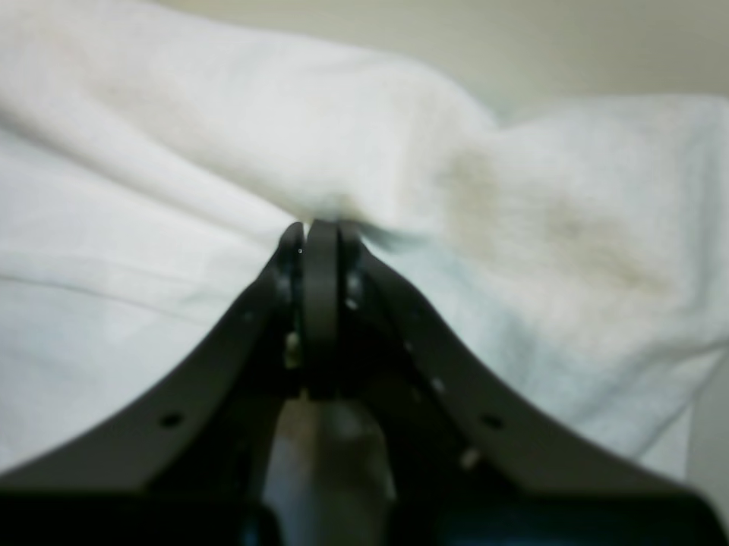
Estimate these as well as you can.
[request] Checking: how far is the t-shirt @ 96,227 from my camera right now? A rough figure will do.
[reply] about 12cm
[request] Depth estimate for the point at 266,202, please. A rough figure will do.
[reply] about 13cm
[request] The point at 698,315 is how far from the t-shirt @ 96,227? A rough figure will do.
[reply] about 18cm
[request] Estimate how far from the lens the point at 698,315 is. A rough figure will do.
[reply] about 12cm
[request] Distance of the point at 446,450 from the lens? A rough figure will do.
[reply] about 6cm
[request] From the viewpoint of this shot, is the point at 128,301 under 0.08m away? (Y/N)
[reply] N
